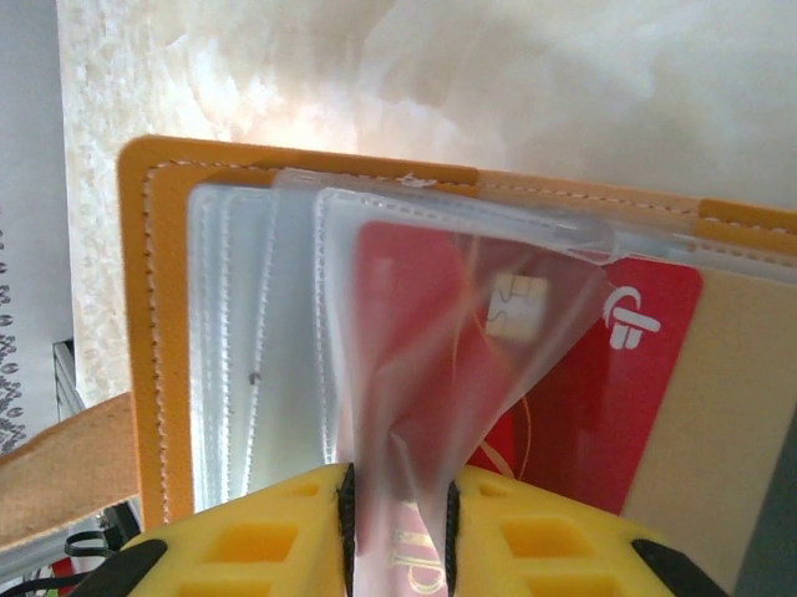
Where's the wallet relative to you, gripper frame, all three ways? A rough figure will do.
right by 4 centimetres; up by 4 centimetres; back by 0 centimetres
